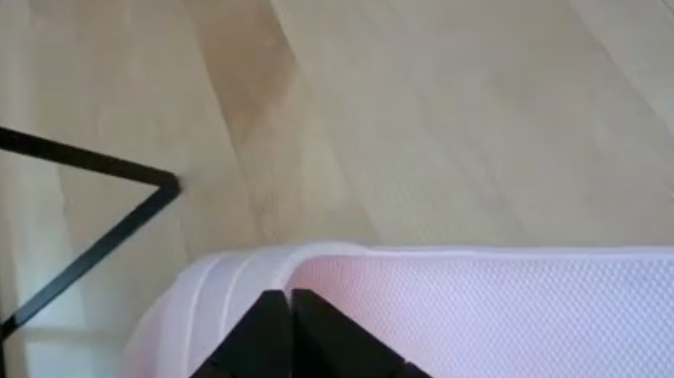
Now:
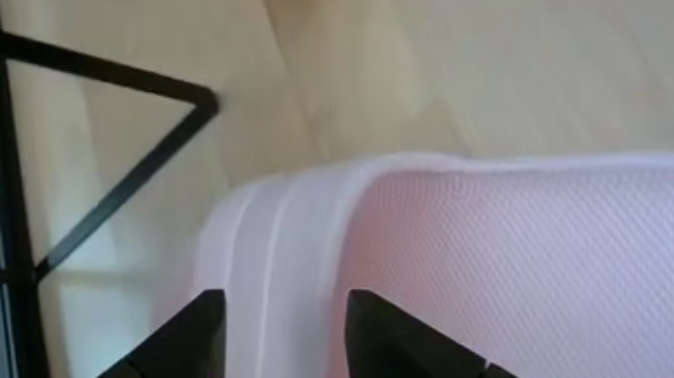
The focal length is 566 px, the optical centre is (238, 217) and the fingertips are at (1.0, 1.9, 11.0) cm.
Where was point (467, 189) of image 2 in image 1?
[373, 268]
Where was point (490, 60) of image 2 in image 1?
[392, 171]
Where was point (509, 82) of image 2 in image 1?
[406, 190]
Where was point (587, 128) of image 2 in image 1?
[459, 228]
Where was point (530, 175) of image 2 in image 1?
[417, 260]
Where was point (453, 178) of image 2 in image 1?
[363, 260]
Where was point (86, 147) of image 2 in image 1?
[57, 217]
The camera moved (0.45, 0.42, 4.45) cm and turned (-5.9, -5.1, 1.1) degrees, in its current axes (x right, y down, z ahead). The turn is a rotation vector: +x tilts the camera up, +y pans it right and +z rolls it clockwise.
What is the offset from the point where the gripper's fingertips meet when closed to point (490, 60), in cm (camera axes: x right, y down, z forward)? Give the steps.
Same point in image 1: (392, 171)
Lens distortion: small
Corrected for the turn = (392, 171) rotated by (5.9, 5.1, -1.1) degrees = (449, 106)
Disparity in y = 106 - 60 = 46 px
Pixels from centre = 106 - 217 = -111 px
Depth = (focal length · move down - pixels from centre · move ahead) / disparity = (566 · 0.42 - (-111) · 4.45) / 46 = (237.72 - (-493.95)) / 46 = 731.67 / 46 = 15.9 cm
Right of the camera = (x - centre x) · depth / focal length = (490 - 238) · 15.9 / 566 = 7.1 cm
Down from the camera = (y - centre y) · depth / focal length = (60 - 217) · 15.9 / 566 = -4.4 cm
Offset = (right, down, depth) - fingertips = (7.1, -4.4, 15.9) - (1.0, 1.9, 11.0) = (6.1, -6.3, 4.9) cm
Would the fingertips close on that exact spot? no
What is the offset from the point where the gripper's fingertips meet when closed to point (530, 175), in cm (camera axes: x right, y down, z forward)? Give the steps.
Same point in image 1: (417, 260)
Lens distortion: small
Corrected for the turn = (417, 260) rotated by (5.9, 5.1, -1.1) degrees = (474, 198)
Disparity in x = 474 - 530 = -56 px
Pixels from centre = 474 - 238 = 236 px
Depth = (focal length · move right - pixels from centre · move ahead) / disparity = (566 · 0.45 - 236 · 4.45) / (-56) = (254.7 - 1050.2) / (-56) = -795.5 / (-56) = 14.2 cm
Right of the camera = (x - centre x) · depth / focal length = (530 - 238) · 14.2 / 566 = 7.3 cm
Down from the camera = (y - centre y) · depth / focal length = (175 - 217) · 14.2 / 566 = -1.1 cm
Offset = (right, down, depth) - fingertips = (7.3, -1.1, 14.2) - (1.0, 1.9, 11.0) = (6.3, -3.0, 3.2) cm
Would the fingertips close on that exact spot? no
